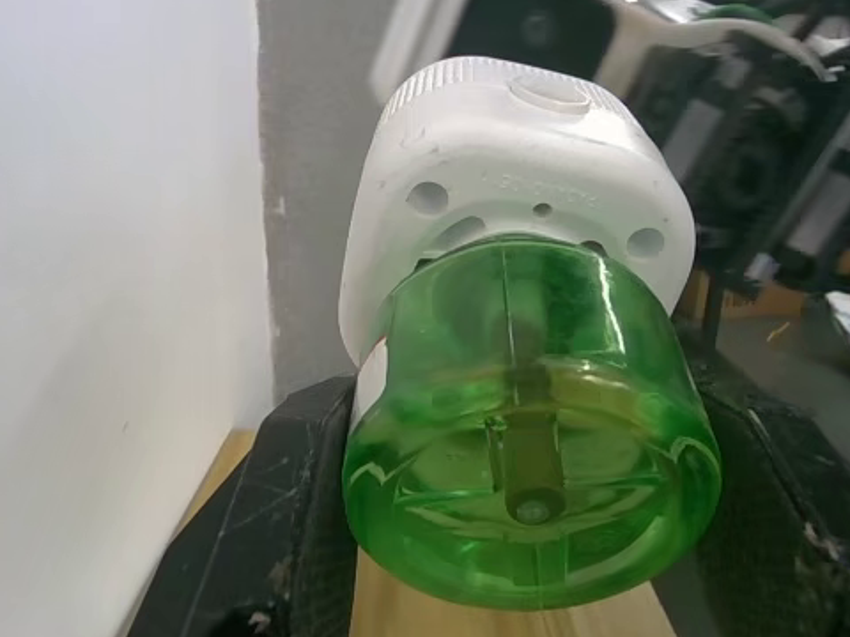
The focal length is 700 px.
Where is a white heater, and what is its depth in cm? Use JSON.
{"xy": [516, 179], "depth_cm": 9.0}
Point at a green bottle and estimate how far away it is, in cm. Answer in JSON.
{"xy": [523, 425], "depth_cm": 6.9}
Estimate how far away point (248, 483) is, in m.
0.068
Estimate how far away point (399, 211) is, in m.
0.091
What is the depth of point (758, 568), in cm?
6.9
